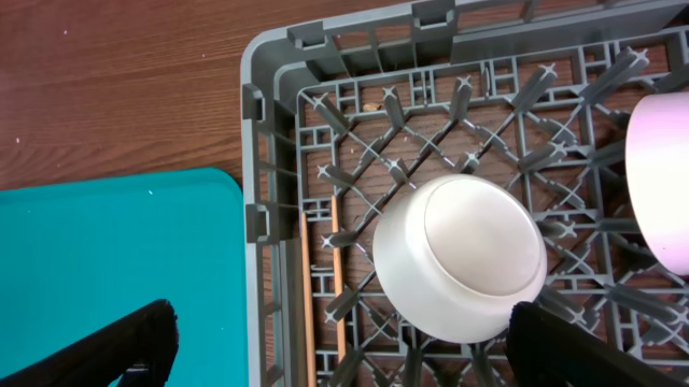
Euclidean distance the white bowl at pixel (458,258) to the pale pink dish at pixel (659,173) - 12cm
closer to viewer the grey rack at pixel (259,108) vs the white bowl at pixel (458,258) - The white bowl
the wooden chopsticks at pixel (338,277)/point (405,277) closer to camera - Point (405,277)
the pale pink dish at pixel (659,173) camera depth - 19cm
